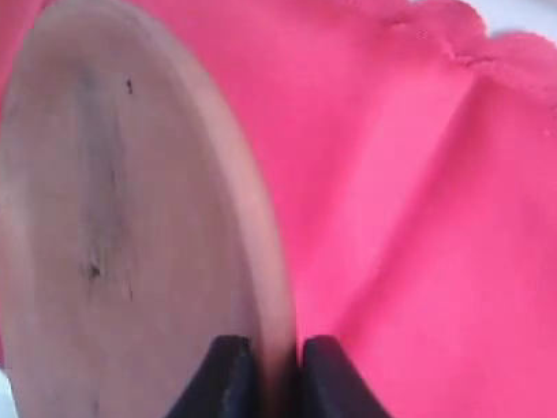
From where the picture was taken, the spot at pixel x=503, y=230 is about 25.8 cm away.
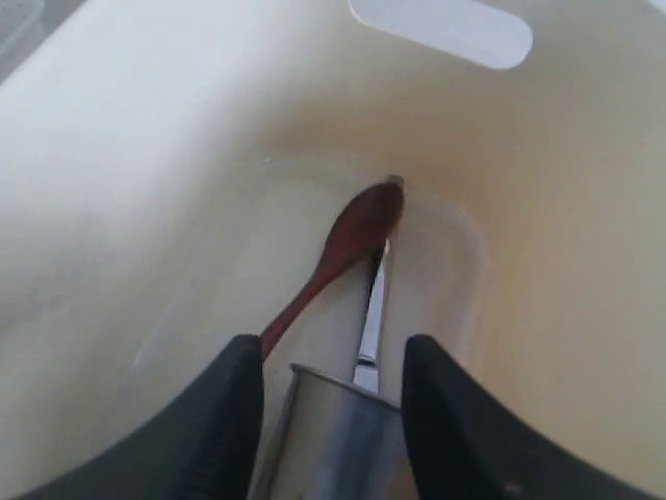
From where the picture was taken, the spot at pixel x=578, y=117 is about 19.9 cm away.
